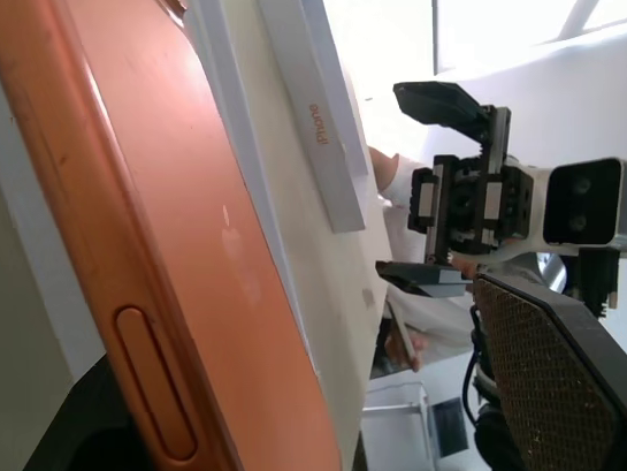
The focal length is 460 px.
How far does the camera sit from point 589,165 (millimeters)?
The estimated depth of point 589,165 from the camera is 220 mm.

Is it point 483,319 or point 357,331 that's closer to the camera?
Between point 357,331 and point 483,319, the nearer to the camera turns out to be point 483,319.

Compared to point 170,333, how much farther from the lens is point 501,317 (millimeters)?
From the camera, point 501,317 is more distant than point 170,333 by 36 mm.

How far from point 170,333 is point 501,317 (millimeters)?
As the crow flies, point 501,317 to point 170,333 is 66 mm.

